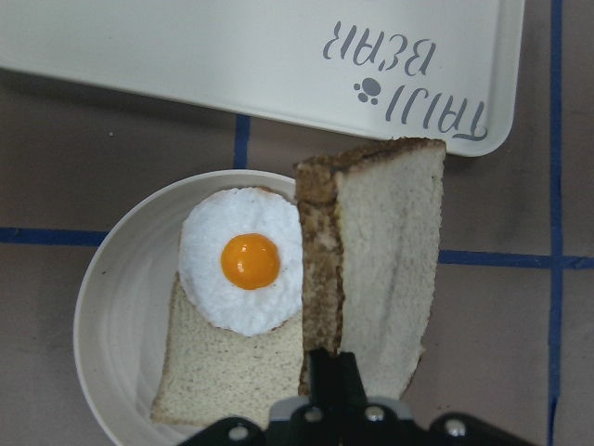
Prompt: Give me the depth of the point at <498, 255>. (in centimetres)
Response: The camera is separated from the point at <498, 255> by 32.5 cm.

Prompt: the depth at the point at <361, 371>, in centimetres?
Response: The camera is separated from the point at <361, 371> by 17.5 cm.

Prompt: What is the distance between the point at <271, 231> and the point at <209, 107>, measured point to point, in centimetres?
Response: The distance of the point at <271, 231> from the point at <209, 107> is about 9.9 cm.

Prompt: Depth to the point at <244, 283>, please. (in centimetres)
Response: From where the picture was taken, the point at <244, 283> is about 26.2 cm away.

Prompt: How far back from the lens is the point at <271, 231>, in centimetres?
Response: The camera sees the point at <271, 231> at a depth of 27.2 cm.

Prompt: For this image, determine the depth of the point at <209, 107>. (in centimetres)
Response: From the viewpoint of this photo, the point at <209, 107> is 29.7 cm away.

Prompt: Estimate the distance from the camera to the point at <262, 22>. (in centimetres)
Response: From the lens, the point at <262, 22> is about 30.7 cm away.

